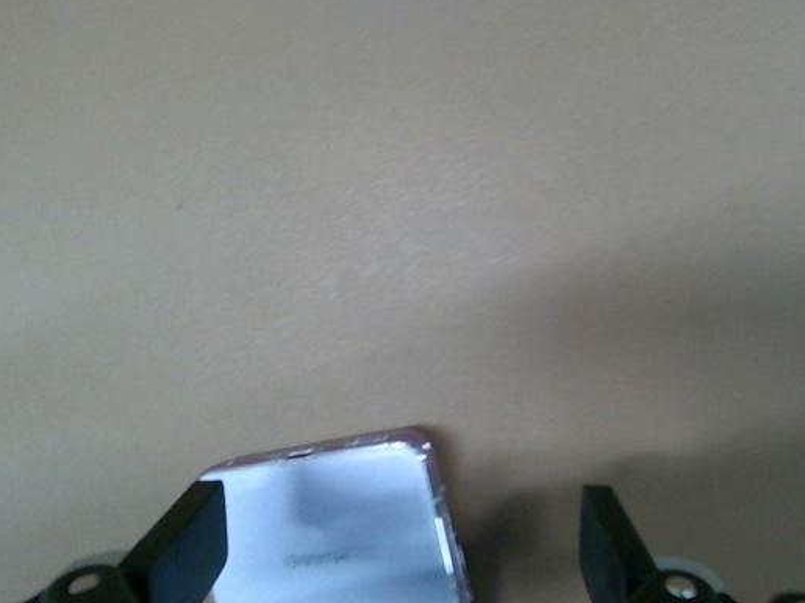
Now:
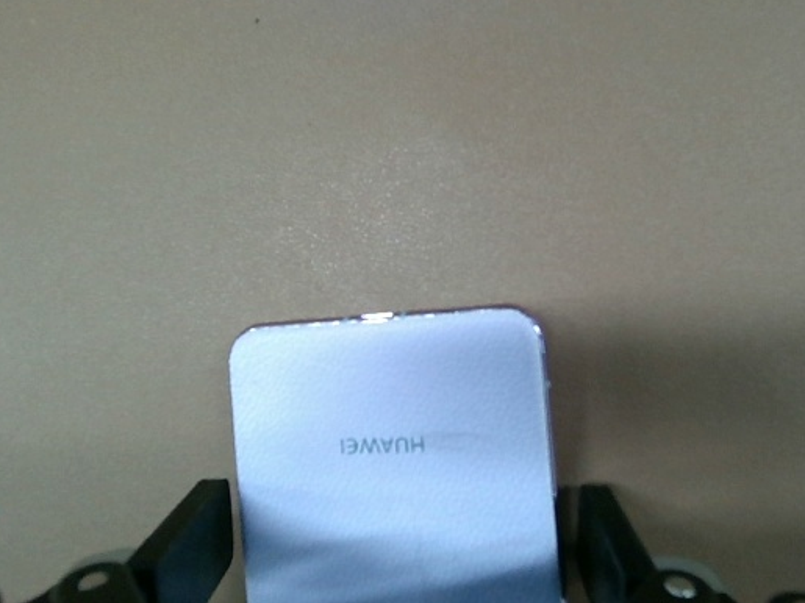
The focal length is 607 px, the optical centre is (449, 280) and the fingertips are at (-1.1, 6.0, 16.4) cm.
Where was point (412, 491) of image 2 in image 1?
[342, 595]
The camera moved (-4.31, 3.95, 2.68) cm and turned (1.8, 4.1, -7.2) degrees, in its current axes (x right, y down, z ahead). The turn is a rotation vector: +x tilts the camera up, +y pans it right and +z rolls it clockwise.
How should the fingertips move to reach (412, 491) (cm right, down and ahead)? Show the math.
In image 1: (342, 595)
Lens distortion: small
With the camera's turn undone = (342, 595) rotated by (-1.8, -4.1, 7.2) degrees = (253, 606)
Parallax in x = 253 - 412 = -159 px
Pixels from centre = 253 - 449 = -196 px
Depth = (focal length · move right - pixels from centre · move ahead) / parallax = (607 · (-4.31) - (-196) · 2.68) / (-159) = (-2616.17 - (-525.28)) / (-159) = -2090.89 / (-159) = 13.2 cm
Right of the camera = (x - centre x) · depth / focal length = (412 - 449) · 13.2 / 607 = -0.8 cm
Down from the camera = (y - centre y) · depth / focal length = (491 - 280) · 13.2 / 607 = 4.6 cm
Offset = (right, down, depth) - fingertips = (-0.8, 4.6, 13.2) - (-1.1, 6.0, 16.4) = (0.3, -1.4, -3.2) cm
Between the fingers? maybe
